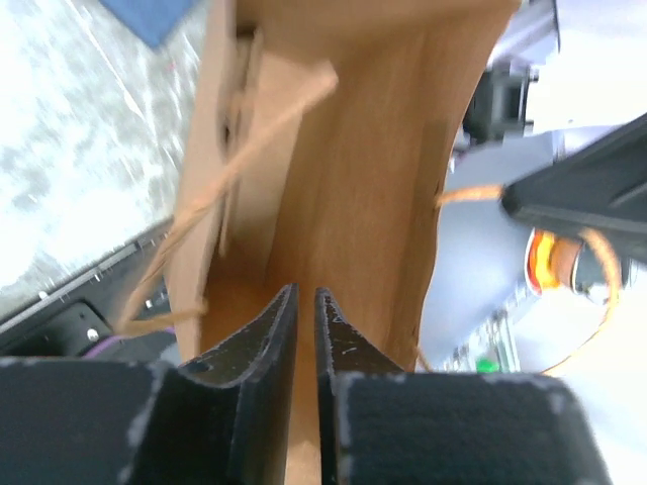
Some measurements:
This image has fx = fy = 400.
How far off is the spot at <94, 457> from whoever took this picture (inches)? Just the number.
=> 1.1
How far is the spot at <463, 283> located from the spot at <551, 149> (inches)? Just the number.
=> 12.3
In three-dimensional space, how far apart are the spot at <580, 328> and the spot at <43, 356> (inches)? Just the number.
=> 36.8
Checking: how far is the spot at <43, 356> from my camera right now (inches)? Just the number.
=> 15.7
